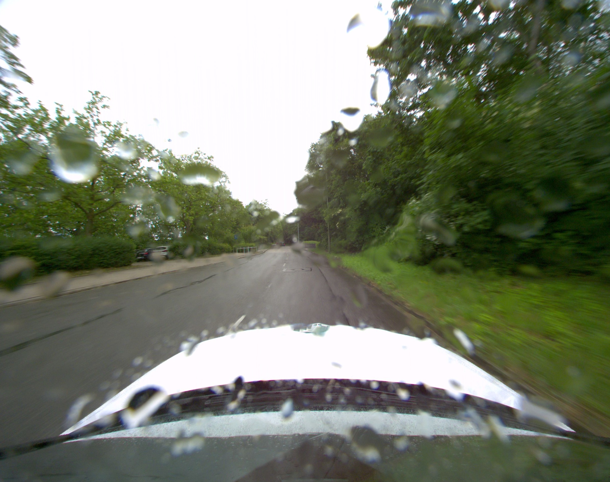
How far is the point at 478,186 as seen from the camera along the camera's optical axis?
646 centimetres

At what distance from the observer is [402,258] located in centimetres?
955

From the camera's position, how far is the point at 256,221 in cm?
6408

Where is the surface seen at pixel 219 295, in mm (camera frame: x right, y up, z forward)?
(-2730, -1686, 6912)

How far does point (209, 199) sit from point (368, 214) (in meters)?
17.8

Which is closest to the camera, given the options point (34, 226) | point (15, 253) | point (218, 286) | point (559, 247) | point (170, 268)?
point (559, 247)

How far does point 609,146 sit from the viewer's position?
10.7 feet

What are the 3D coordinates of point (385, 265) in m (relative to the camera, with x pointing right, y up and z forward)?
(3.39, -1.14, 10.17)

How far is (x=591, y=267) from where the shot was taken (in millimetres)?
4695

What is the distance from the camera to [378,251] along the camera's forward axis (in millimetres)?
14891

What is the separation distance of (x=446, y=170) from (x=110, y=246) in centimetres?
1880

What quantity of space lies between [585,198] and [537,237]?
1173 mm

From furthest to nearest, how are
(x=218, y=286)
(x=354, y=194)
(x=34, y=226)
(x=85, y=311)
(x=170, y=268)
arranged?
(x=34, y=226), (x=354, y=194), (x=170, y=268), (x=218, y=286), (x=85, y=311)

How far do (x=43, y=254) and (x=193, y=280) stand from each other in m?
8.06

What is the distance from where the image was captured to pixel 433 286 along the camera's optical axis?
5609 mm

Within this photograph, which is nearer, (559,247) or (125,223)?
(559,247)

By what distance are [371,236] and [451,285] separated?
36.7ft

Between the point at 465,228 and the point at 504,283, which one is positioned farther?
the point at 465,228

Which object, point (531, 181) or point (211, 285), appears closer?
point (531, 181)

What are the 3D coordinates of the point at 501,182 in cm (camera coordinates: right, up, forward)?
(485, 143, 576)

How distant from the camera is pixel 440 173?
5.98 metres

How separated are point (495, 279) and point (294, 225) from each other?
62.2 metres

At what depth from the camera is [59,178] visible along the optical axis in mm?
13588
